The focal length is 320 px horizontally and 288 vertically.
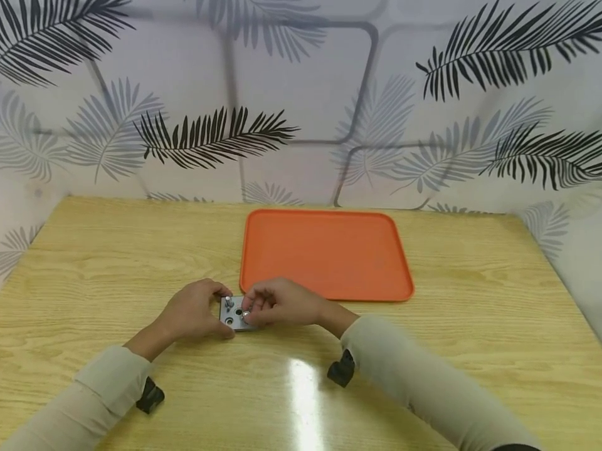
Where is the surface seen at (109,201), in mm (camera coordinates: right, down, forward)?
(-417, -58, 681)

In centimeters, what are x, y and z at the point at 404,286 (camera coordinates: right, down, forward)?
(18.0, 11.9, 57.8)

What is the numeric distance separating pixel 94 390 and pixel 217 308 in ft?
0.730

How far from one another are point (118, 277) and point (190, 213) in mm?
200

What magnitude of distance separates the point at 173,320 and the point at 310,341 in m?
0.217

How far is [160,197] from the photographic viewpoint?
682 millimetres

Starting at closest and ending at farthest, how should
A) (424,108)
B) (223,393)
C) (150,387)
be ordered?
(150,387) < (223,393) < (424,108)

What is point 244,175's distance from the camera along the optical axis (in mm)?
630

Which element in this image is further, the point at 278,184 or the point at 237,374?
the point at 278,184

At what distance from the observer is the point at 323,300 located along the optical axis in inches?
17.39

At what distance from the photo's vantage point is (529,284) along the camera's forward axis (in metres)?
0.624

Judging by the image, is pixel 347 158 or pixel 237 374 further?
pixel 347 158

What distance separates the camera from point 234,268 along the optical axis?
0.584m

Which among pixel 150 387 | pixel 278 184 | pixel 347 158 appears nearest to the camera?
pixel 150 387

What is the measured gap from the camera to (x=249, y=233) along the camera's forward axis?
62.6 cm

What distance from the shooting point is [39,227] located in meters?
0.607

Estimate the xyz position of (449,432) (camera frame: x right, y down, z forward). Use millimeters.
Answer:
(151, 233, 338)

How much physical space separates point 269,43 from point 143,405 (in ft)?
1.740

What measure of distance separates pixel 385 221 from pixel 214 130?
0.375 meters

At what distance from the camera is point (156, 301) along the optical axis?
53.2 centimetres

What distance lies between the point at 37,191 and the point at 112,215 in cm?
13.7

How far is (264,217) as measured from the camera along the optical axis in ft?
2.111

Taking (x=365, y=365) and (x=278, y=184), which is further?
(x=278, y=184)
